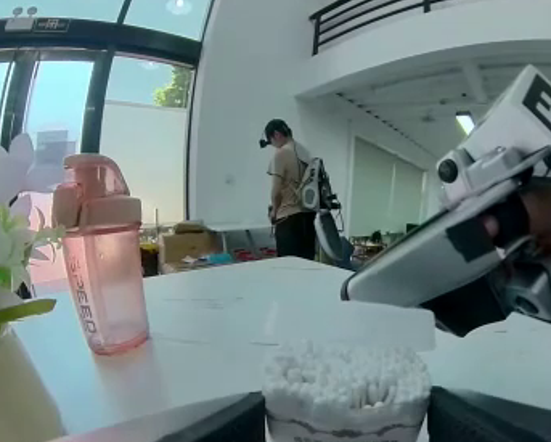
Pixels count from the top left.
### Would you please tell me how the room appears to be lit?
Bright daylight comes in through the large windows on the left, and a ceiling light is visible on the right.

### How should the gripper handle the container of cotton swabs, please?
Grip its sides gently and keep it upright so the swabs don't spill out.

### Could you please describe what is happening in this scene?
A white table in a bright, high-ceilinged room holds a pink translucent bottle, a container full of cotton swabs and some flowers at the left edge. Behind it, a person in a black cap and tan top stands wearing a bulky device on their back. Part of a white and black robotic device reaches in from the right.

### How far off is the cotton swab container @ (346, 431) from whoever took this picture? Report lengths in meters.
0.07 m

